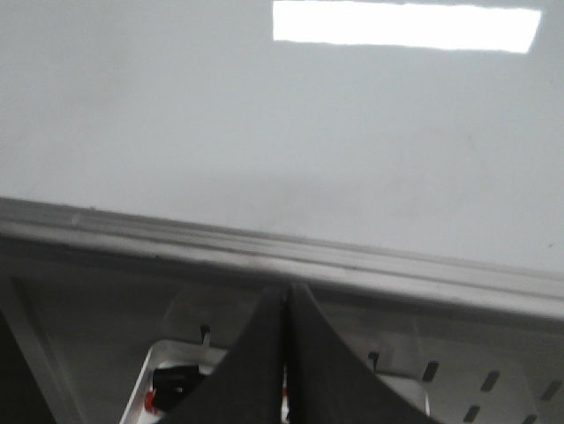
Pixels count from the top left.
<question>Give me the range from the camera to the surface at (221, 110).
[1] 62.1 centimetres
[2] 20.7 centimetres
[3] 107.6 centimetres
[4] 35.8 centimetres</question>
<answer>[2] 20.7 centimetres</answer>
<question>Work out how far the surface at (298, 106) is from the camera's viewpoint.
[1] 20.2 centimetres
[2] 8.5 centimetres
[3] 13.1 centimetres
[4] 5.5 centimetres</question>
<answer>[1] 20.2 centimetres</answer>
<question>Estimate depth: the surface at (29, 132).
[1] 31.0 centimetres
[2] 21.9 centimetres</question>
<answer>[2] 21.9 centimetres</answer>
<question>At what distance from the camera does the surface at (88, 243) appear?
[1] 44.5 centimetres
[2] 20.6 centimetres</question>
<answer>[2] 20.6 centimetres</answer>
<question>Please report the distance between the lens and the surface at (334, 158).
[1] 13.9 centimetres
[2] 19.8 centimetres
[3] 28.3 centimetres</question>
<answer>[2] 19.8 centimetres</answer>
